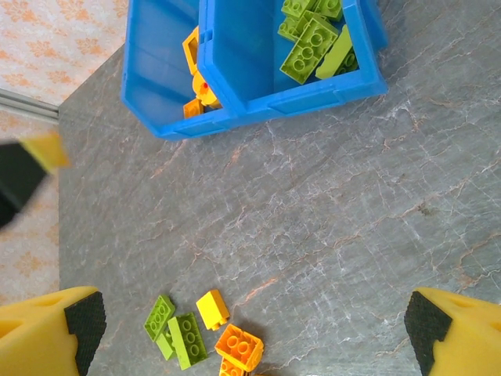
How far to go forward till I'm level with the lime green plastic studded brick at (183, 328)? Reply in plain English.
Close to 21.1 cm.

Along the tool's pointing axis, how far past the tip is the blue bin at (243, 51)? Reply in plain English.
Around 29.9 cm forward.

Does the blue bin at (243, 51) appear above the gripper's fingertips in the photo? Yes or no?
Yes.

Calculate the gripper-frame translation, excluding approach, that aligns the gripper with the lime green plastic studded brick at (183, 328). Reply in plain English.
You'd go 9.4 cm to the left and 27.5 cm down.

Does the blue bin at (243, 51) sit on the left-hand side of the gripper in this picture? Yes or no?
yes

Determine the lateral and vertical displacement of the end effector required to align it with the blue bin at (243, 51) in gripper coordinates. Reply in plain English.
To line the gripper up with the blue bin at (243, 51) in its own frame, it should move 1.2 cm to the left and 5.8 cm up.

